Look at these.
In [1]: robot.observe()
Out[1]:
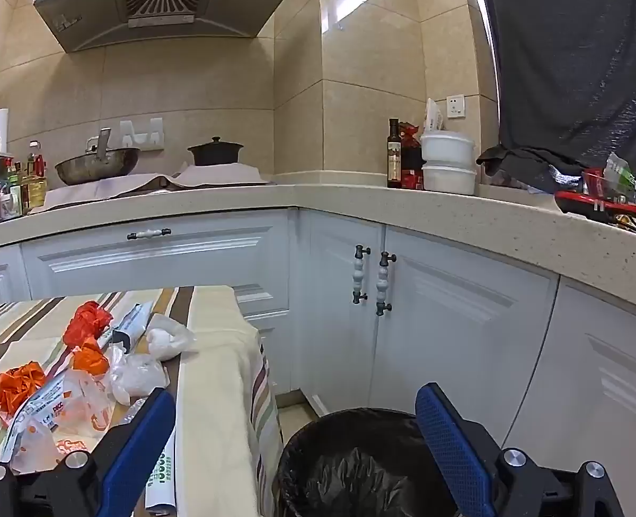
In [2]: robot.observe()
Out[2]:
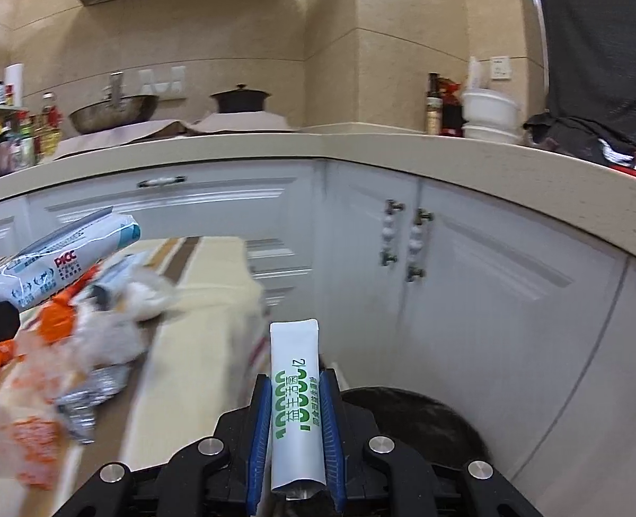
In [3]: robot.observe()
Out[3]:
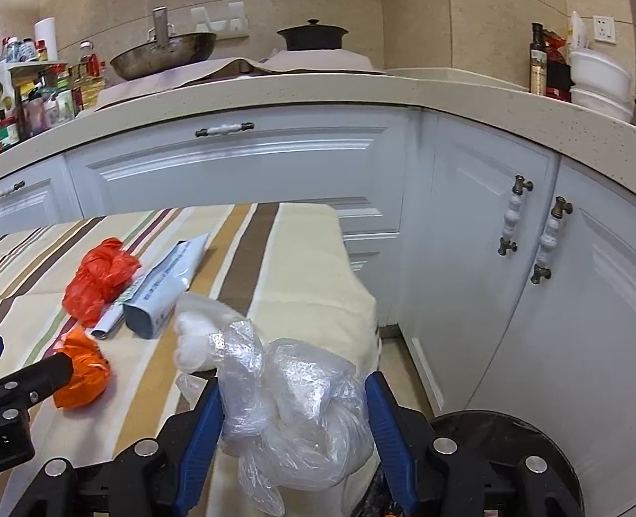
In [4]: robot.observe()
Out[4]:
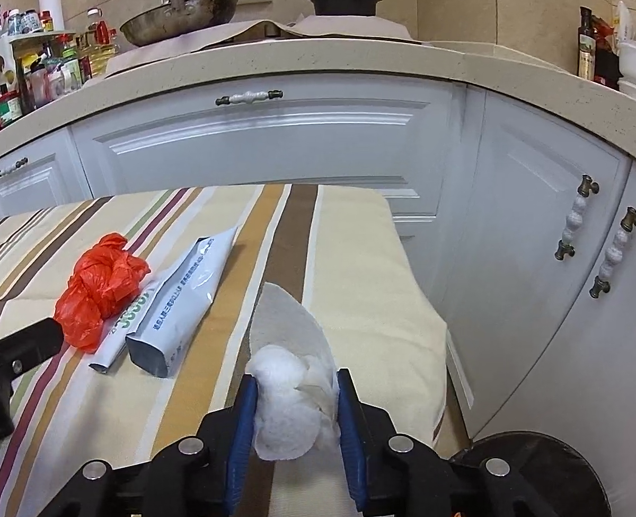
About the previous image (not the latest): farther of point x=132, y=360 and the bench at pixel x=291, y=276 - the bench at pixel x=291, y=276
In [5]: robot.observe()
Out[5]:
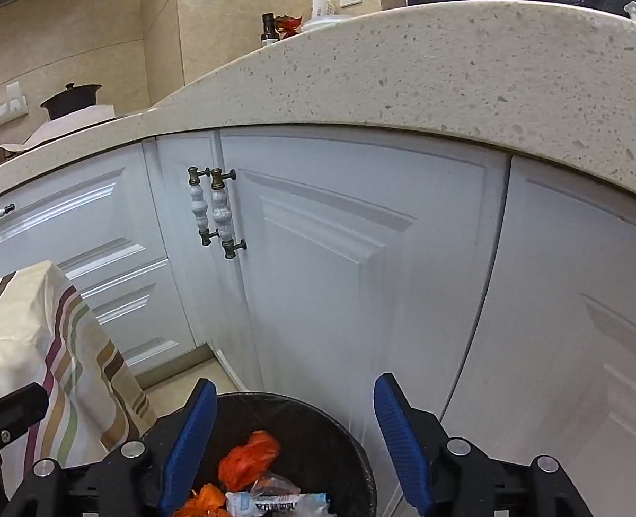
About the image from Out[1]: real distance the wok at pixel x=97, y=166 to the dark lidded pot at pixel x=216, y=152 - 401mm
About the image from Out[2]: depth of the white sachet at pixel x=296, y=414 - 102mm
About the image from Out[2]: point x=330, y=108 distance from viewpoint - 1046mm
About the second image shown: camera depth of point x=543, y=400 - 275mm
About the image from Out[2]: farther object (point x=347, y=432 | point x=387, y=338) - point x=387, y=338
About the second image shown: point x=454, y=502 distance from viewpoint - 56mm
